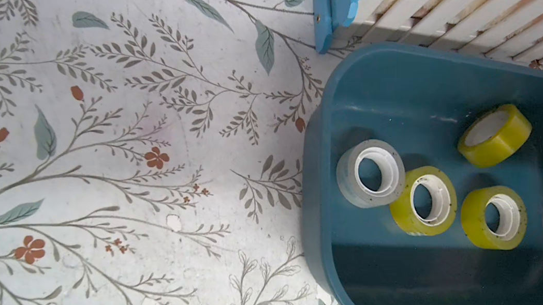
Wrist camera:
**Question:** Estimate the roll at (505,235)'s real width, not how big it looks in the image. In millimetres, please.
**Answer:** 52

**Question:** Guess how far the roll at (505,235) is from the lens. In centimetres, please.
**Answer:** 28.1

